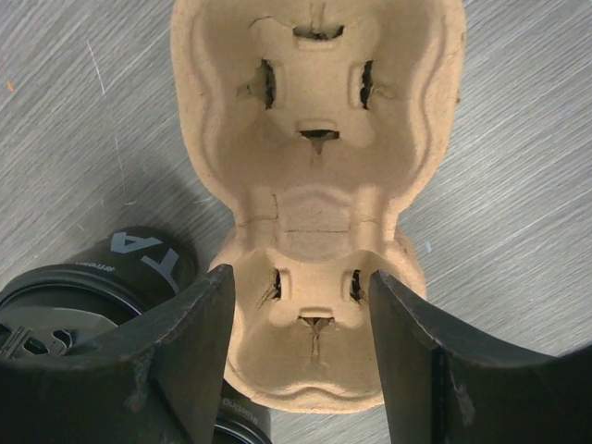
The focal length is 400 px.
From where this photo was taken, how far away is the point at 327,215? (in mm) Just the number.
173

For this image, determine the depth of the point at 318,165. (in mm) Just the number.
183

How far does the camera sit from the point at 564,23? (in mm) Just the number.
210

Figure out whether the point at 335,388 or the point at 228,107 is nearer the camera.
point at 228,107

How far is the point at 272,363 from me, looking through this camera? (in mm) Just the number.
223

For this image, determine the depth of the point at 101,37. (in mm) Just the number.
225

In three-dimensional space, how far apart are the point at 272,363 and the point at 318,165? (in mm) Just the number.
115

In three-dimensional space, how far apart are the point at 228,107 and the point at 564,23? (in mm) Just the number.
188

